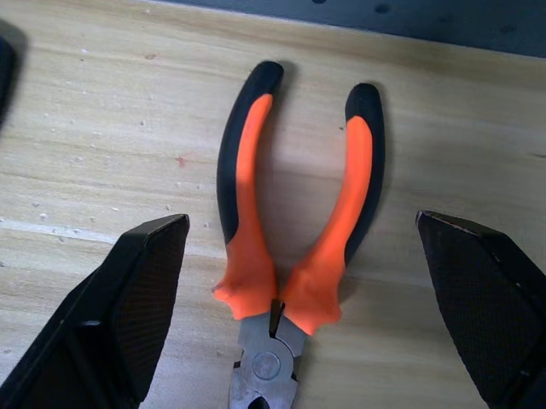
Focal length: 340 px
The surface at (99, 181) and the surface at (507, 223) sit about 156 mm from each other.
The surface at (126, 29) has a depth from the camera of 138 mm.
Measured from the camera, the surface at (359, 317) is 121 mm away.
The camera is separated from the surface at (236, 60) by 136 mm.
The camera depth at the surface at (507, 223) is 129 mm.
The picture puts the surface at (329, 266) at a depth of 114 mm.
